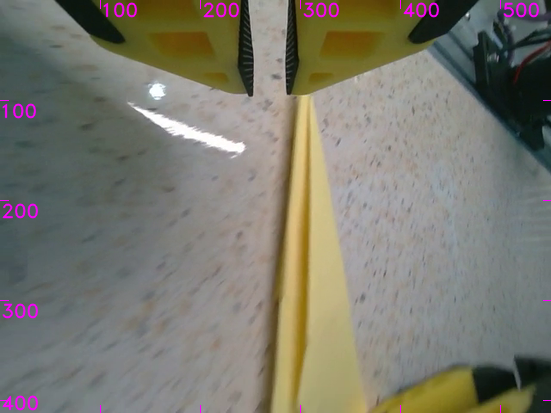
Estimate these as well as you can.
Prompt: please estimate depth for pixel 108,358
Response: Approximately 3.5 inches

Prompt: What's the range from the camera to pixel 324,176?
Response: Approximately 6.2 inches

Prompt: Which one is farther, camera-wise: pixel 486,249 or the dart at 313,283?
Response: Pixel 486,249

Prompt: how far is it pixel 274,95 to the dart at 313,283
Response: Approximately 3.2 inches

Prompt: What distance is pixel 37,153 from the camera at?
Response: Approximately 3.4 inches

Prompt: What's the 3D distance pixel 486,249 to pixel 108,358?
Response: Approximately 11.5 inches

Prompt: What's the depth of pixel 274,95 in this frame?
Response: Approximately 5.7 inches

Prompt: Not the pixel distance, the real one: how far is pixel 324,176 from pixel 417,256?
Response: Approximately 3.6 inches

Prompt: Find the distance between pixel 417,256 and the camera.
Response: Approximately 8.0 inches

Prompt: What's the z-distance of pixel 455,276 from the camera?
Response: Approximately 9.2 inches

